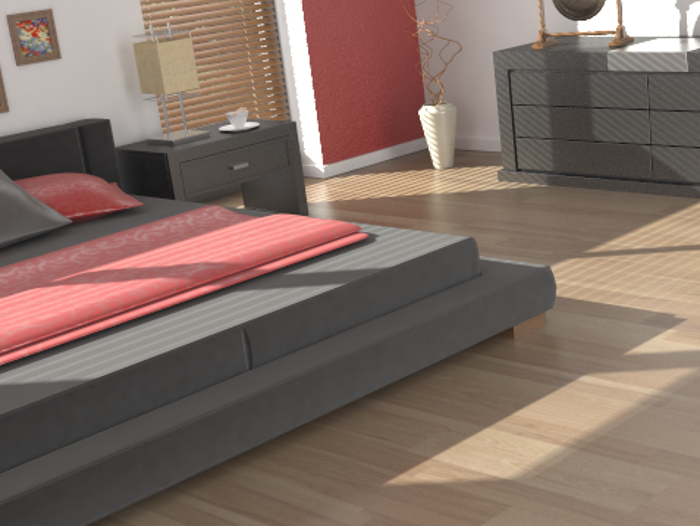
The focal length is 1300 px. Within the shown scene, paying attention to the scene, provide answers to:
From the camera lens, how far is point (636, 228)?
16.6ft

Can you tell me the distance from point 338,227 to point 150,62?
1817 mm

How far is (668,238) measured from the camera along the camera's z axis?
4848mm

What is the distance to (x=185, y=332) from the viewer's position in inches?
133

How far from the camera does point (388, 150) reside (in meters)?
7.03

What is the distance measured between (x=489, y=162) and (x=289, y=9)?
1252 mm

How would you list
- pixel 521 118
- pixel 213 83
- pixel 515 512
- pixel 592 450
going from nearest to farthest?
pixel 515 512, pixel 592 450, pixel 521 118, pixel 213 83

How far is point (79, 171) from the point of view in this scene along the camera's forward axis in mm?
5462

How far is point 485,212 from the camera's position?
5614 mm

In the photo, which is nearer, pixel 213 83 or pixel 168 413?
pixel 168 413

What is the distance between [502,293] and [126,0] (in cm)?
264

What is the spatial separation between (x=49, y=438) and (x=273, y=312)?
70 cm

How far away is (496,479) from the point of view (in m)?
3.00

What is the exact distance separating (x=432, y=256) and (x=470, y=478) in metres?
0.98

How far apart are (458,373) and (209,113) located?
3079 mm

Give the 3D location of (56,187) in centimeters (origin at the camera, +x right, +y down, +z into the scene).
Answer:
(-106, -27, 488)

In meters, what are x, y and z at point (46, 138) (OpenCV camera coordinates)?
(-1.20, -0.49, 5.34)

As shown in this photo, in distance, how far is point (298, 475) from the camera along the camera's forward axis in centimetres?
318

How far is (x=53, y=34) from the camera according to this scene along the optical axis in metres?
5.52

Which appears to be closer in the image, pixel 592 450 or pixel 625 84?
pixel 592 450

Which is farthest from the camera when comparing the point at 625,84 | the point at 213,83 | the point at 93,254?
the point at 213,83

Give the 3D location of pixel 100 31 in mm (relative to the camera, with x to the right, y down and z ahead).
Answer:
(-1042, -970, 5679)

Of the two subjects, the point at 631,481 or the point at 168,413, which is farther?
the point at 168,413
